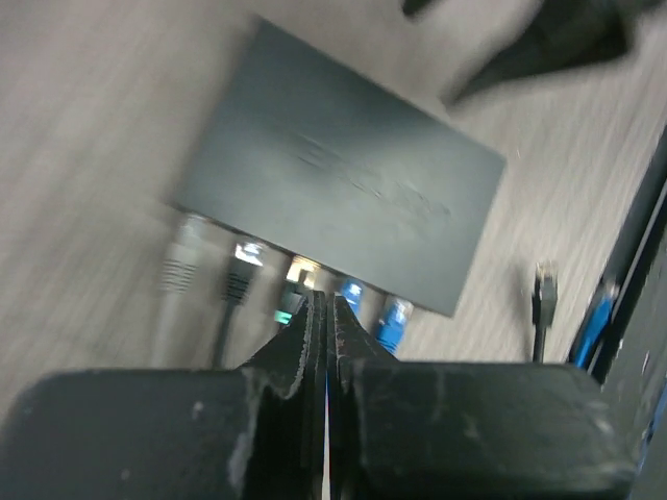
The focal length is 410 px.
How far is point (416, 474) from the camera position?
0.097 feet

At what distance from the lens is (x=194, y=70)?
0.684 ft

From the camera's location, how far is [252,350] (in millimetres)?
218

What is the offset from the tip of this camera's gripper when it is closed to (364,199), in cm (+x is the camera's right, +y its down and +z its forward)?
(1.9, -4.5, 6.2)

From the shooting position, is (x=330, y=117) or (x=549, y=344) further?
(x=549, y=344)

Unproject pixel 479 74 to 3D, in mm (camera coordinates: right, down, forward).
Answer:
(63, -77, 176)

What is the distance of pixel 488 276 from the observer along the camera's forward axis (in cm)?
26.6

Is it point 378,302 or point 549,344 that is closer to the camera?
point 378,302

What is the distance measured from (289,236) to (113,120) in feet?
0.336

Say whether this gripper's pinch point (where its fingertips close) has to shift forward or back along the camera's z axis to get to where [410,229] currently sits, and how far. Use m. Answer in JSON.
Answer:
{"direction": "forward", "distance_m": 0.070}

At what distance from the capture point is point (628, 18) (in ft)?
0.410

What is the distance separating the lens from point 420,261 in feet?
0.726

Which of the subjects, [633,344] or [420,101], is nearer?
[420,101]

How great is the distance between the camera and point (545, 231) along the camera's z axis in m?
0.281

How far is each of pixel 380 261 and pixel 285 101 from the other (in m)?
0.093

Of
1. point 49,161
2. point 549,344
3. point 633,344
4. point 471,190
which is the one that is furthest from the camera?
point 633,344

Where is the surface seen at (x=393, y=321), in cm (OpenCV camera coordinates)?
(3.3, 3.8, 22.8)

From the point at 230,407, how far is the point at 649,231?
0.382 meters

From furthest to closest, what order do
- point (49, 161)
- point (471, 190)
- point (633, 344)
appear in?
1. point (633, 344)
2. point (471, 190)
3. point (49, 161)

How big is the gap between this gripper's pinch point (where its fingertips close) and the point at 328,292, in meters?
0.082

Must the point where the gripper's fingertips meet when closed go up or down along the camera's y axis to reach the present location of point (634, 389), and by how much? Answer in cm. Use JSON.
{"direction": "down", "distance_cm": 8.5}

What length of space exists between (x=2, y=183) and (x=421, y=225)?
0.201 m

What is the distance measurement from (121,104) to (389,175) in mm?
138

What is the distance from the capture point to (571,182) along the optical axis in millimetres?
289

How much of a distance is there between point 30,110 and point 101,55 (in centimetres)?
4.1

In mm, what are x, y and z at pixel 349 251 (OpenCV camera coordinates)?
(8, 0, 209)

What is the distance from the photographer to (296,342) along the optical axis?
96 millimetres
